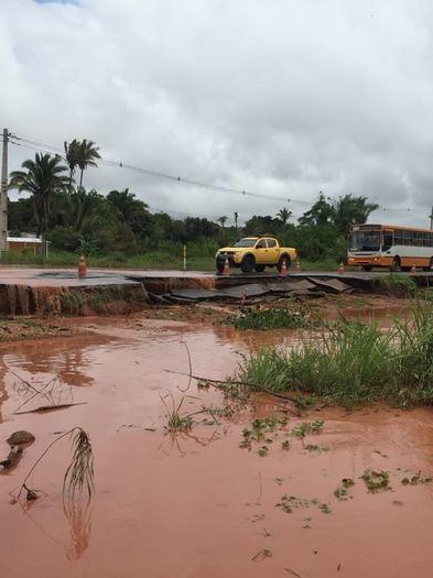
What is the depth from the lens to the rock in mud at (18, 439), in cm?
437.5
